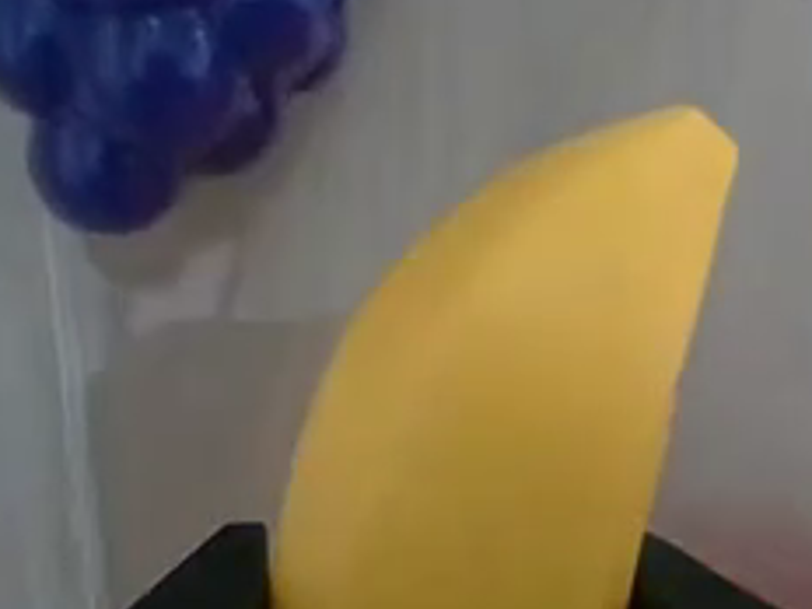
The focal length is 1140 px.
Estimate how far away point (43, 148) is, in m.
0.109
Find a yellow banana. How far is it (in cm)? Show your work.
Location: (481, 439)
Opposite edges: (278, 550), (631, 566)
Apparent size = √((631 − 278)² + (566 − 550)²) = 353 px
Actual size ≈ 2.7 cm
Depth = focal length × actual size / apparent size = 1140 × 2.7 / 353 = 8.7 cm
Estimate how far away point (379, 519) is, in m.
0.082
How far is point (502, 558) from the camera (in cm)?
8.2
